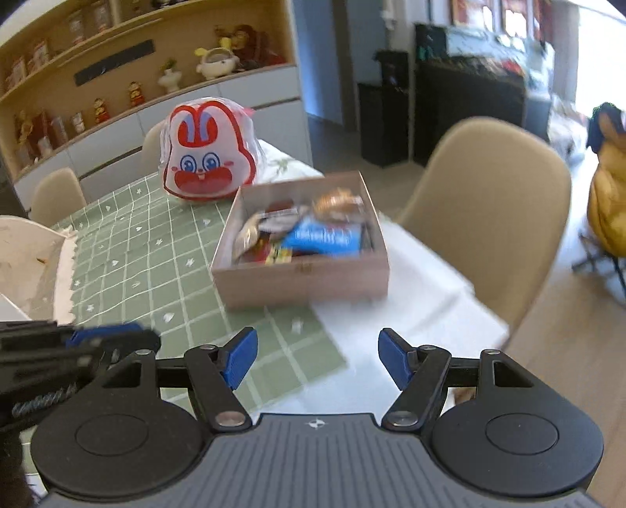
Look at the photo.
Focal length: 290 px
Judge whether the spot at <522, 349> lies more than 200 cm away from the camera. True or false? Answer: False
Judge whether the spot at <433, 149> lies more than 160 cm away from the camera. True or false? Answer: True
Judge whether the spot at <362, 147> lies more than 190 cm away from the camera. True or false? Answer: True
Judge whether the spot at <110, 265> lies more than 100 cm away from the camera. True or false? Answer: False
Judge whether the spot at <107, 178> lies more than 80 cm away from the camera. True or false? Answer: True
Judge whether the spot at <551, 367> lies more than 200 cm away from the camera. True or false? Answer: False
